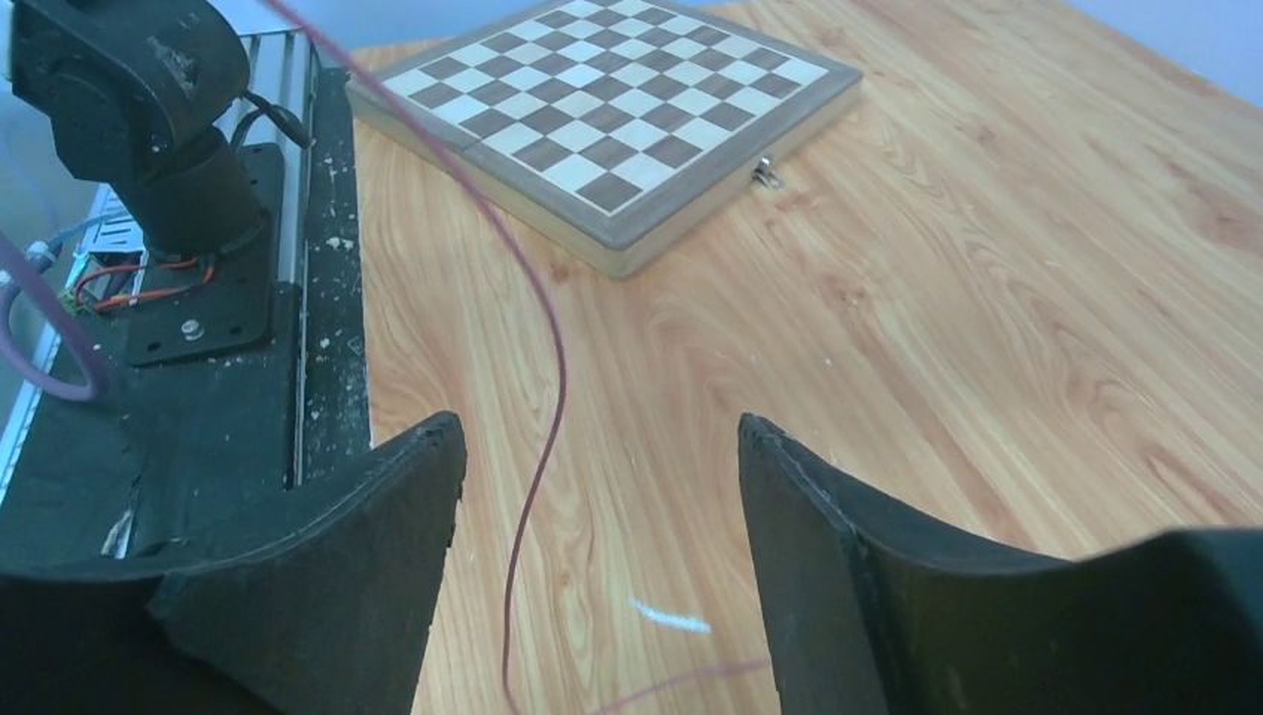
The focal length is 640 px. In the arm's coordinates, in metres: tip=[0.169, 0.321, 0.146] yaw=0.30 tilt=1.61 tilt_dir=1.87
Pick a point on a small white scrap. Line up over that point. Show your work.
Small white scrap: pixel (681, 621)
Going straight down, the gripper lands at: (607, 634)
Gap right in the picture ~ 0.029 m
Gap up in the picture ~ 0.005 m
Picture right, in the arm's axes = (cos(yaw), sin(yaw)) = (cos(0.30), sin(0.30)) = (0.955, 0.296)
Picture up, in the arm's axes = (-sin(yaw), cos(yaw)) = (-0.296, 0.955)
Move = gap right * picture right + gap up * picture up = 0.029 * (0.955, 0.296) + 0.005 * (-0.296, 0.955) = (0.026, 0.013) m
Goal = tip + move = (0.169, 0.321) + (0.026, 0.013) = (0.195, 0.334) m
Distance to move = sqrt(0.026**2 + 0.013**2) = 0.029 m
Already lined up (within 0.02 m)? 0.029 >= 0.02, so no
